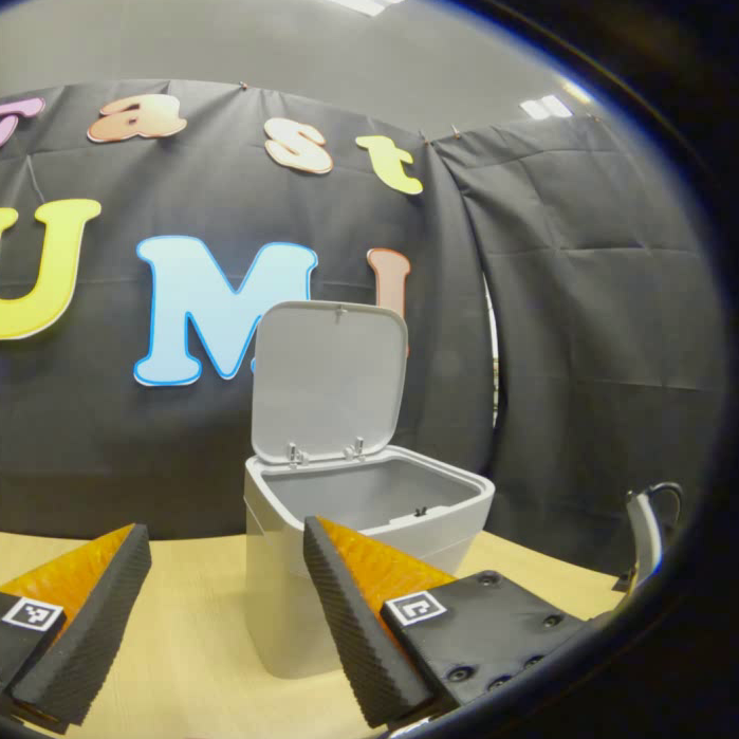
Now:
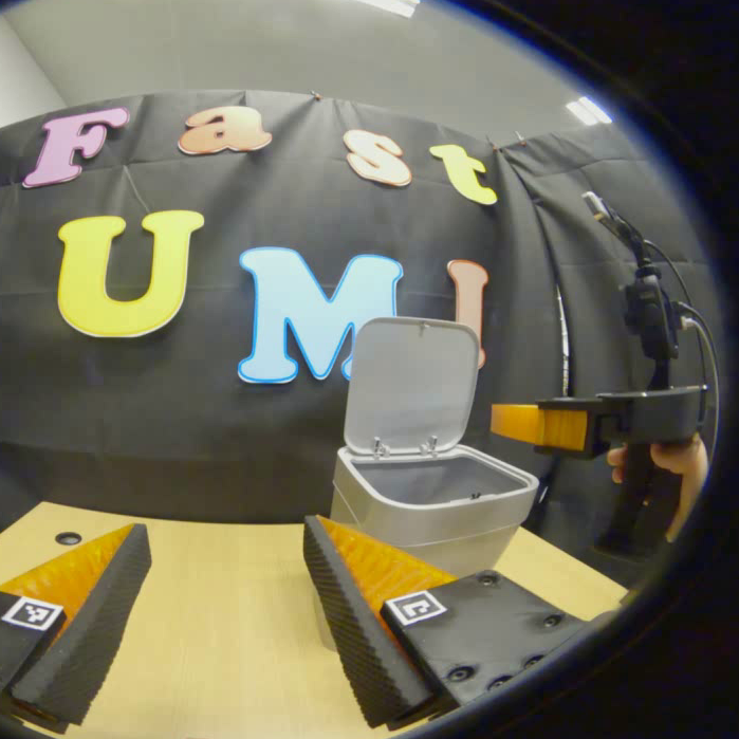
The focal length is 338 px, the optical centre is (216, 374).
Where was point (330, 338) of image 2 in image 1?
[237, 334]
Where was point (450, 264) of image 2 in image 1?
[370, 253]
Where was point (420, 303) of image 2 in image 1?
[336, 294]
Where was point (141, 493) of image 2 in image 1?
[43, 512]
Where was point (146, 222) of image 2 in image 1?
[39, 212]
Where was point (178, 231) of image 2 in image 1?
[72, 220]
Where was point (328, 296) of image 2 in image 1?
[234, 287]
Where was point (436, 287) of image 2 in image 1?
[354, 276]
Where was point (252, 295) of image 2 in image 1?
[149, 288]
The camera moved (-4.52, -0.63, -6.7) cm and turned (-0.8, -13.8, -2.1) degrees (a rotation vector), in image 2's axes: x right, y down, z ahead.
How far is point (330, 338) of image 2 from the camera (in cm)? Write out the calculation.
Match in image 1: (237, 334)
Lens distortion: small
Without the rotation = (237, 334) rotated by (0.8, 13.8, 2.1) degrees = (323, 330)
Disparity in y = 330 − 338 = -8 px, too small to triangulate
Depth by eye ≈ 68.0 cm
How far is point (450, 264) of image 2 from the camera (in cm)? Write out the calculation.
Match in image 1: (370, 253)
Lens distortion: too large to triangulate
Depth by eye ≈ 60.6 cm
